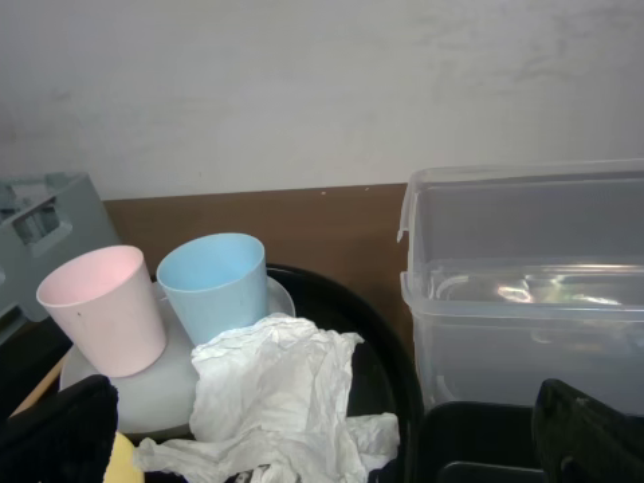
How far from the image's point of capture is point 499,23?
49.7cm

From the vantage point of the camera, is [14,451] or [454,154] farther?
[454,154]

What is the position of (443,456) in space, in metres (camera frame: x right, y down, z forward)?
(0.069, 0.122, 0.245)

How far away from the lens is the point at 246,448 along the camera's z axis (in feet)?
0.702

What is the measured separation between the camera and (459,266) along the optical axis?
40.4 centimetres

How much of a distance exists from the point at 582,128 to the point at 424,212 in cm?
31.4

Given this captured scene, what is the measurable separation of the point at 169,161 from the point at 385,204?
0.338 m

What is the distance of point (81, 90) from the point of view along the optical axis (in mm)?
630

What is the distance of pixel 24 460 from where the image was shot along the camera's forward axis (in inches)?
2.66

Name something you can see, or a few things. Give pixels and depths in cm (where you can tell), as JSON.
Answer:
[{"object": "tub", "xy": [581, 283], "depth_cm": 36.5}, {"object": "napkin", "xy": [279, 395], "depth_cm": 24.0}, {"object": "blue cup", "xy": [216, 283]}, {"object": "pink cup", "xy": [105, 309], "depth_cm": 29.8}]

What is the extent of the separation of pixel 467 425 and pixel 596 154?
1.530 ft

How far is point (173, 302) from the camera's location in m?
0.306

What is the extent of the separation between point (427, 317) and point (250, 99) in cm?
46.8

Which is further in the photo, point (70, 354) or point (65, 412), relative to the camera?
point (70, 354)

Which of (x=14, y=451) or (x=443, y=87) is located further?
(x=443, y=87)

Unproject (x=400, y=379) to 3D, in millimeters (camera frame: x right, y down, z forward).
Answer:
(54, 94, 298)

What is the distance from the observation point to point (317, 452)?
221 mm

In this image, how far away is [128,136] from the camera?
655 mm
